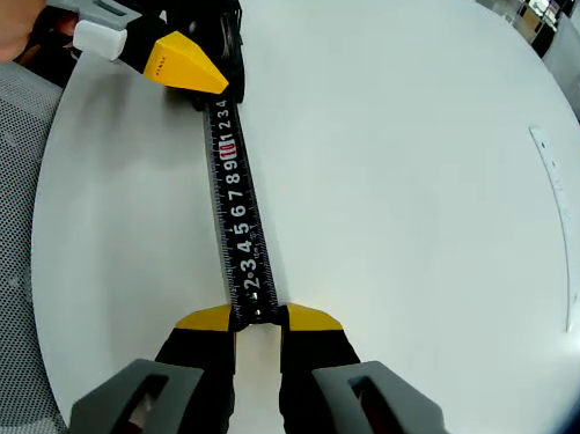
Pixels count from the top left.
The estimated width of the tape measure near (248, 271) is 2 centimetres.
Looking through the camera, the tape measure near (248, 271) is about 11 centimetres away.
